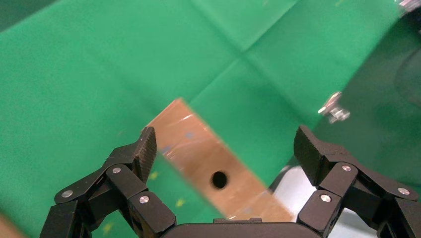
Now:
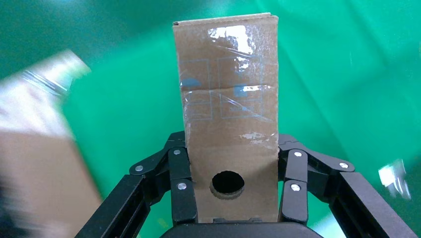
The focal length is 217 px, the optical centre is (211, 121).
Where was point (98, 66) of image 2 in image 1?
out of view
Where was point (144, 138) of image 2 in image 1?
[55, 137]
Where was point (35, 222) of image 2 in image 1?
out of view
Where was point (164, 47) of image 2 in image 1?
[45, 21]
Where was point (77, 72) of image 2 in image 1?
out of view
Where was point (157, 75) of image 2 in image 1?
[47, 56]
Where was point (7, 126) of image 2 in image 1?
out of view
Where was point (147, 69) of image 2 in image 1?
[31, 52]
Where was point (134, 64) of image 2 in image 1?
[9, 49]
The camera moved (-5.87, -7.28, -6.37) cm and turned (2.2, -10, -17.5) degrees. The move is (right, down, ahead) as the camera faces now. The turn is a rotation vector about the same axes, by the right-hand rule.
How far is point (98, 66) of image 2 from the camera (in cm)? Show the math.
Match in image 1: out of view, so can't triangulate
Depth ≈ 50.3 cm
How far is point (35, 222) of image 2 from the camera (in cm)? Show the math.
Match in image 1: out of view, so can't triangulate
Depth ≈ 45.2 cm
